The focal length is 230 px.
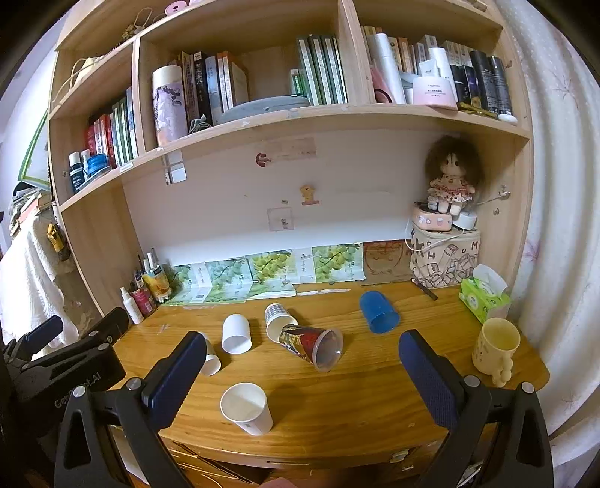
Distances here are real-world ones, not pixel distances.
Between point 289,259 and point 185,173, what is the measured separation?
0.43 meters

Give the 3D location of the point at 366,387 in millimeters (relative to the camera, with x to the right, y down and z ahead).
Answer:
(115, 224, 372)

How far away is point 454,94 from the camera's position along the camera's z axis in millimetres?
262

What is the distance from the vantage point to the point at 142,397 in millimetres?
61

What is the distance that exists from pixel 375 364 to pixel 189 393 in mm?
390

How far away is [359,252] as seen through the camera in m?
0.71

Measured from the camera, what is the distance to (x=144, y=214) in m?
0.66

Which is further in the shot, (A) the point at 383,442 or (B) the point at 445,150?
(B) the point at 445,150

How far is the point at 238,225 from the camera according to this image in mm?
681

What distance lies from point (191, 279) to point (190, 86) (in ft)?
2.09

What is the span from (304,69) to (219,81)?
0.605 ft

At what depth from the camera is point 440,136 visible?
0.52m

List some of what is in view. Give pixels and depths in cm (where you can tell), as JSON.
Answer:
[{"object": "patterned clear cup", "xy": [312, 344]}, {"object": "green tissue pack", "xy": [484, 298], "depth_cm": 41.9}, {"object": "yellow mug", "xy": [494, 349], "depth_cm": 28.4}, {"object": "doll", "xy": [450, 186], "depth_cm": 50.1}]

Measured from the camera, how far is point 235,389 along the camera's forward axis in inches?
12.51

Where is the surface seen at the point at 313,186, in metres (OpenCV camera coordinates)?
(0.027, -0.220, 0.622)

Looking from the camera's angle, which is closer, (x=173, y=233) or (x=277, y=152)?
(x=277, y=152)

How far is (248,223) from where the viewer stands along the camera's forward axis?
0.68 m

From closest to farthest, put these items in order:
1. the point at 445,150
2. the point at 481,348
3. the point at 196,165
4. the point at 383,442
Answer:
the point at 383,442 → the point at 481,348 → the point at 445,150 → the point at 196,165
